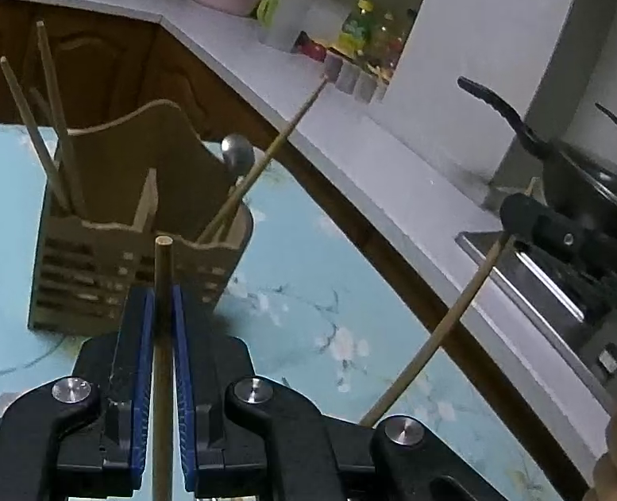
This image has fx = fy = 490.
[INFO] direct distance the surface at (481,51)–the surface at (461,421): 70.4 cm
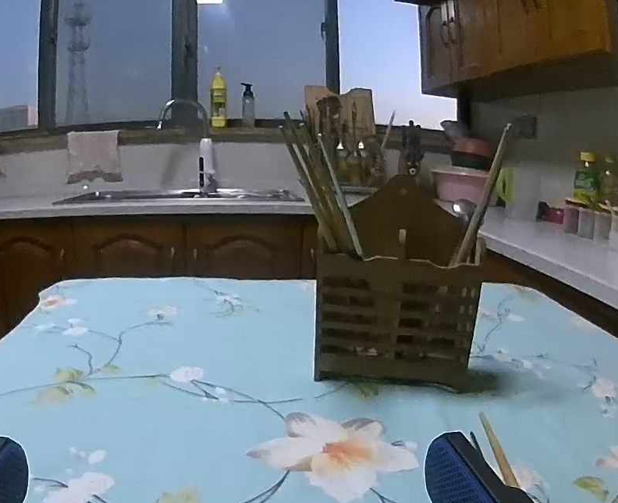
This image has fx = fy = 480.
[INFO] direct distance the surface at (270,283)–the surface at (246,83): 144.1 cm
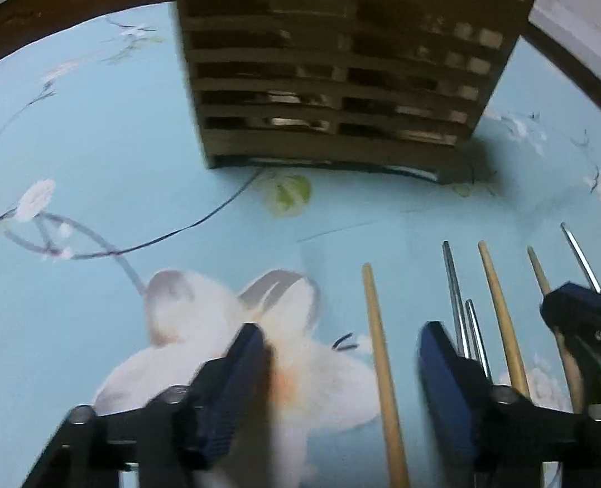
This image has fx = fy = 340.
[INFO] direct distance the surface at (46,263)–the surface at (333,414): 16.0 cm
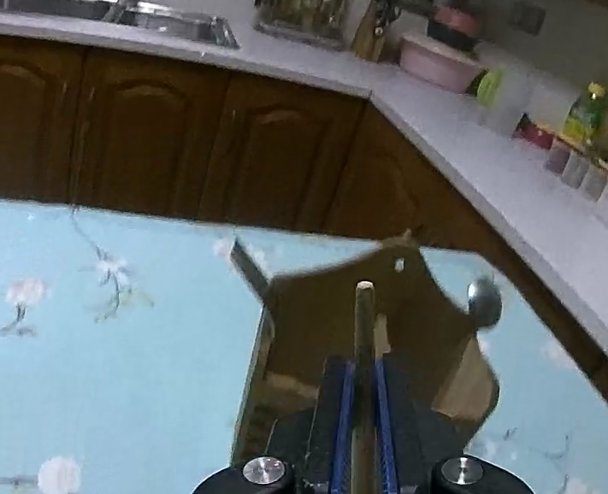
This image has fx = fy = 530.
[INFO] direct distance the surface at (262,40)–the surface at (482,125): 67.4 cm
